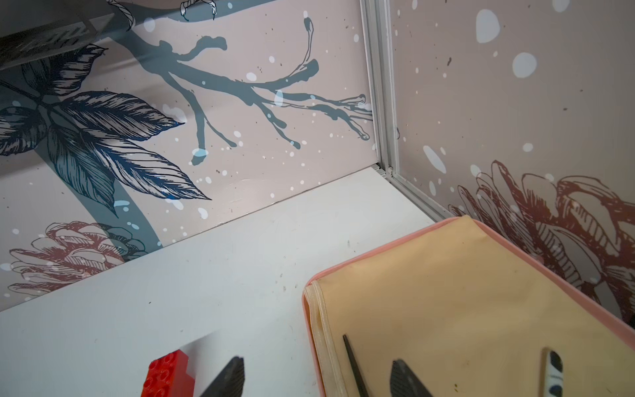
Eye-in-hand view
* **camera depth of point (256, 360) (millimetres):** 258
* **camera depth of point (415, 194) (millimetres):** 498
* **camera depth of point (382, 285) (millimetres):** 282
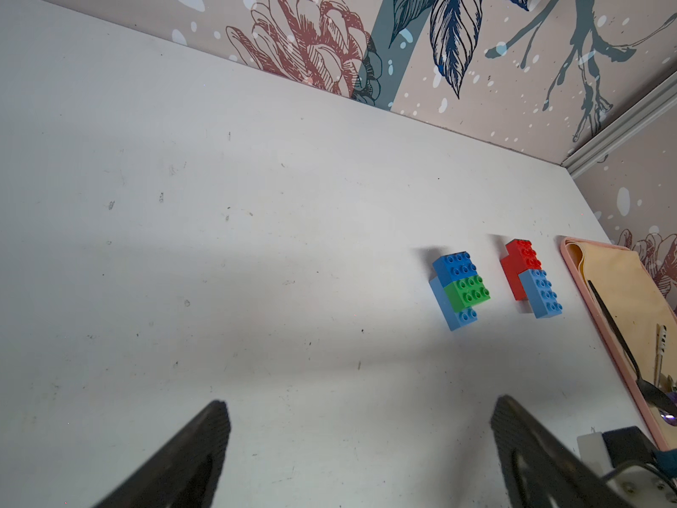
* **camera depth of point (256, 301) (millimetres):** 283
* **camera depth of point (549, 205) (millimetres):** 589
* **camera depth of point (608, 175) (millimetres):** 682
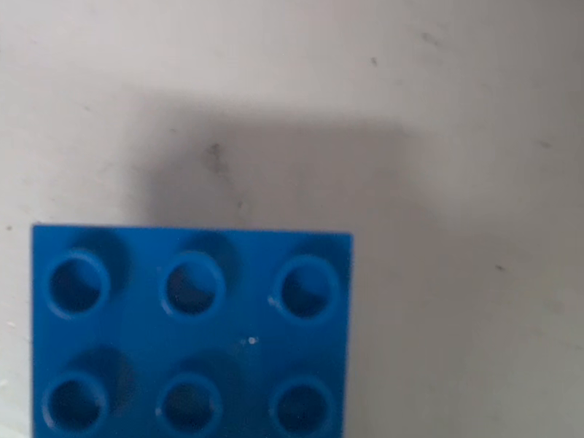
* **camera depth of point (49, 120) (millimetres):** 98
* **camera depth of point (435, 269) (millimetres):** 117
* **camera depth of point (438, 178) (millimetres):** 117
